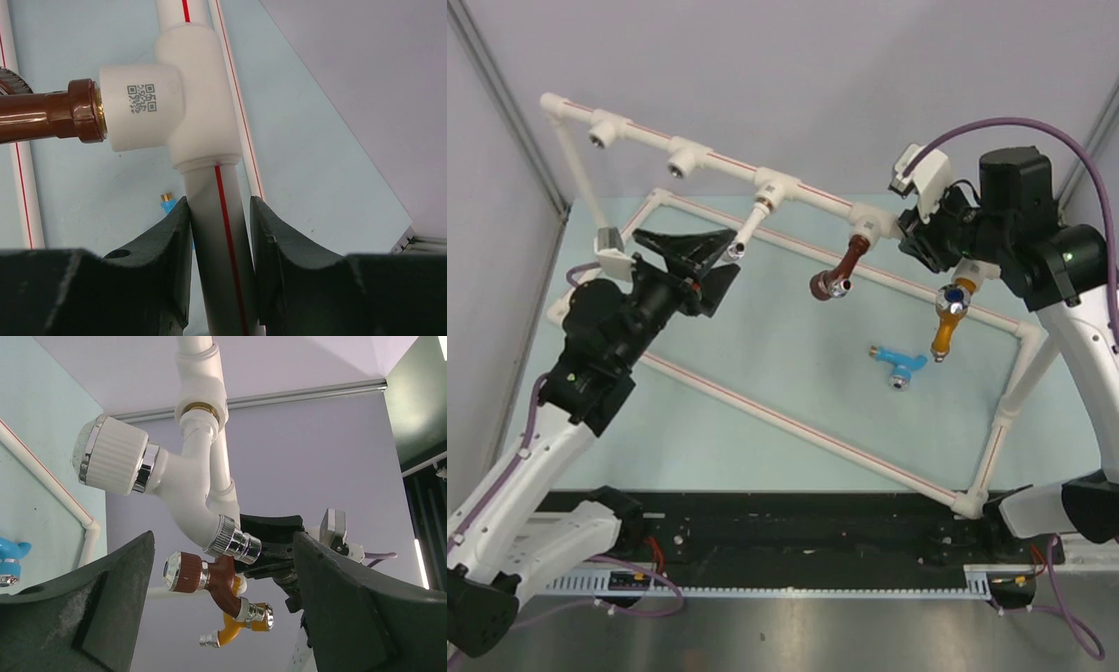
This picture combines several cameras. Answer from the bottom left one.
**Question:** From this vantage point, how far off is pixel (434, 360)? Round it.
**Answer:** 161 cm

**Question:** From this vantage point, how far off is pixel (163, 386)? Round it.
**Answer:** 81 cm

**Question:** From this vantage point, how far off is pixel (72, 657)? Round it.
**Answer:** 7 cm

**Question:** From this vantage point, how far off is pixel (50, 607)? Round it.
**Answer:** 6 cm

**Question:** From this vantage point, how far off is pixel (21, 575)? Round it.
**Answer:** 48 cm

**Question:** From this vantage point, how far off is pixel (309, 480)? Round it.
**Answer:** 88 cm

